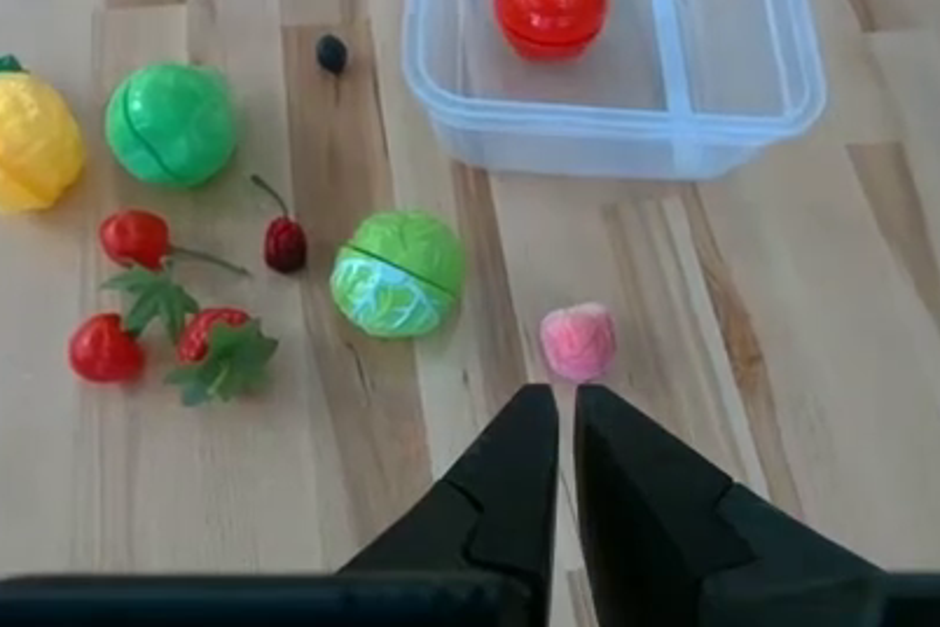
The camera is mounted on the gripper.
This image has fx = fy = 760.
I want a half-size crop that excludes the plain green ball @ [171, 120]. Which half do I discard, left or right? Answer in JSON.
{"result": "left"}
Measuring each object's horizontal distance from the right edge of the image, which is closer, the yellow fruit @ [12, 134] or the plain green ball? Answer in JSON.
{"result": "the plain green ball"}
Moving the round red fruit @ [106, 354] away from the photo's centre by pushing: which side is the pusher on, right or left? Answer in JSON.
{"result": "right"}
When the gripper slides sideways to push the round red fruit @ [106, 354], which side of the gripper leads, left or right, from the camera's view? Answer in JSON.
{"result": "left"}
